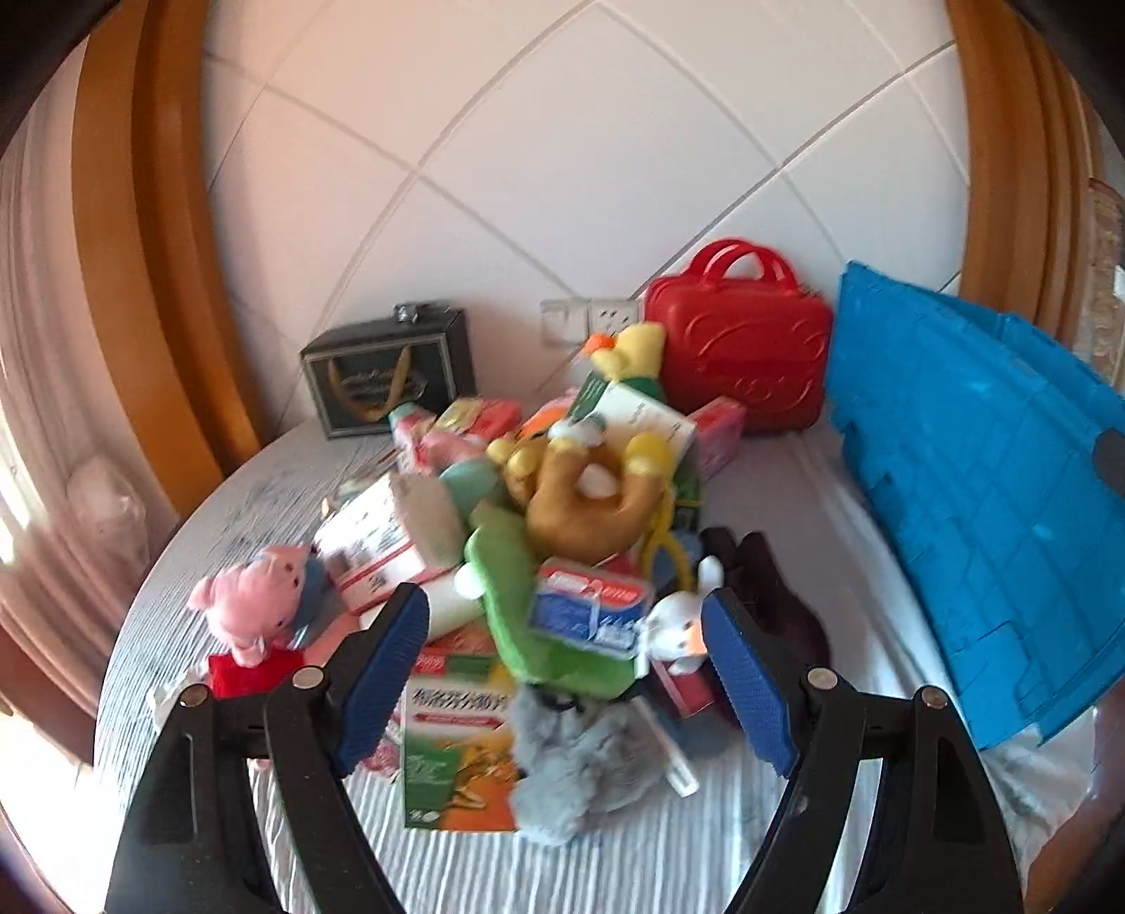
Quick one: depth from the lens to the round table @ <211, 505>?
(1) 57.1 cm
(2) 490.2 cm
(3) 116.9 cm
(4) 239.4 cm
1
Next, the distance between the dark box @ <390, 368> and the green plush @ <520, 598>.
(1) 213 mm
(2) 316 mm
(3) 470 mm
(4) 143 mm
3
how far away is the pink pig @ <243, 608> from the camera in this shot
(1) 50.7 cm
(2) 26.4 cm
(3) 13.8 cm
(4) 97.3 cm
2
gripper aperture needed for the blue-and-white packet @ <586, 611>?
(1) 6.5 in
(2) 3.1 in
2
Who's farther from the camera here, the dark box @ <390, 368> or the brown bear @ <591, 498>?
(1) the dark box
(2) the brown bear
1
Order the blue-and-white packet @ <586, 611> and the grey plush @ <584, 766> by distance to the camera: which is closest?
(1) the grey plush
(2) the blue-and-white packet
1
